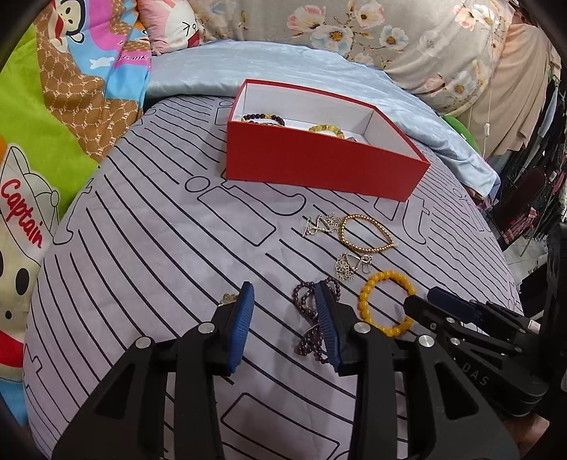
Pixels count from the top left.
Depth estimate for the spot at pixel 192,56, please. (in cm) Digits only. 49.9
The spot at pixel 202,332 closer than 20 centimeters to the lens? Yes
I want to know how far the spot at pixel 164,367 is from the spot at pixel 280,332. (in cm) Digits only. 9.0
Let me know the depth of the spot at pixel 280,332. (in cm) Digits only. 13.9
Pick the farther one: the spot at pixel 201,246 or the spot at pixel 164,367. spot at pixel 201,246
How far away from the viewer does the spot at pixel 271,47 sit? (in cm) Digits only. 77.5
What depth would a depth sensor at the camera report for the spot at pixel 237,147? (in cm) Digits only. 18.8
